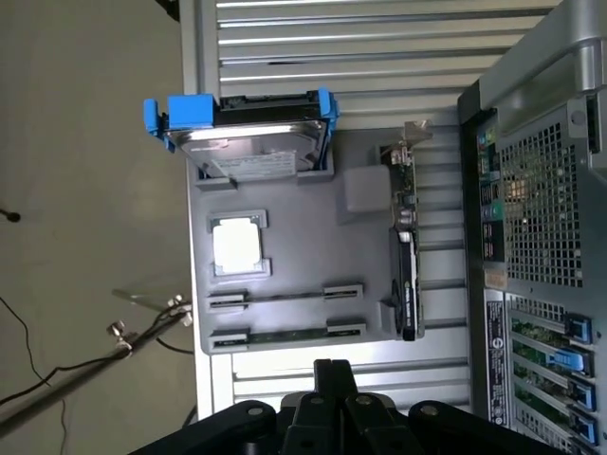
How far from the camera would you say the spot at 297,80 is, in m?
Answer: Estimated at 0.386 metres.
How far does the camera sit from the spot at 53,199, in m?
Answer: 1.227 metres from the camera.
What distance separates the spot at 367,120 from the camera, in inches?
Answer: Maybe 15.1 inches.
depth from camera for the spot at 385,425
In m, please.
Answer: I'd say 0.092 metres.
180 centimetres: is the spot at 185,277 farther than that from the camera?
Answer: no
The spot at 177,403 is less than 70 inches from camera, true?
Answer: yes
